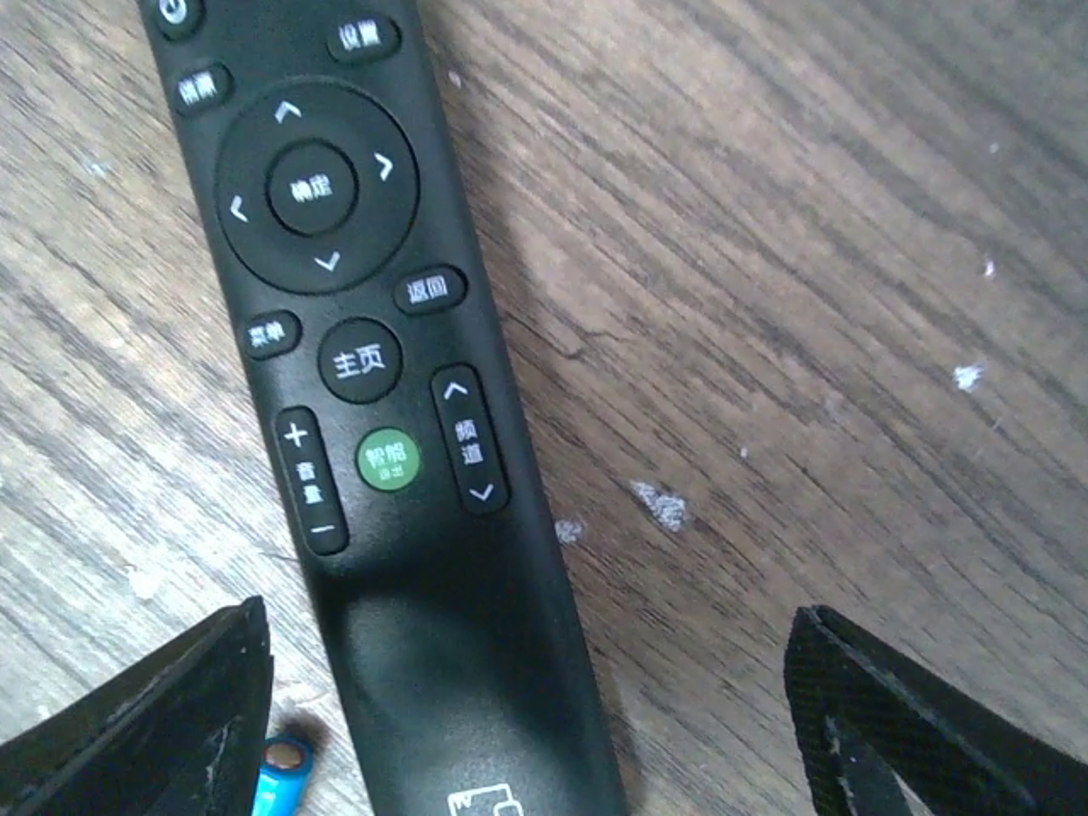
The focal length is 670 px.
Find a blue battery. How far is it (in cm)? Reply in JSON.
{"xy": [283, 784], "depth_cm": 10.8}
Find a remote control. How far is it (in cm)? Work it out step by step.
Position in the image: (366, 425)
Opposite edges: (264, 439), (512, 373)
Apparent size = √((512 - 264)² + (439 - 373)²) = 257 px
Actual size ≈ 3.8 cm
Distance from the camera = focal length · actual size / apparent size = 670 · 3.8 / 257 = 9.9 cm
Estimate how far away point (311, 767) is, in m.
0.112
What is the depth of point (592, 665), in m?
0.111
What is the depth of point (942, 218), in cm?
10.4
